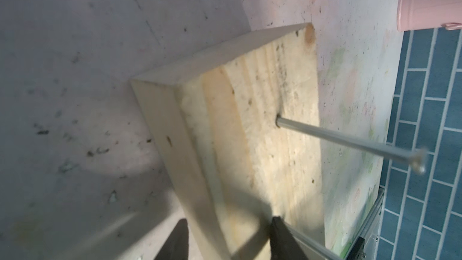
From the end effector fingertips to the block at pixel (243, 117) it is 51mm.
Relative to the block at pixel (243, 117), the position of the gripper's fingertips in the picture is lower.
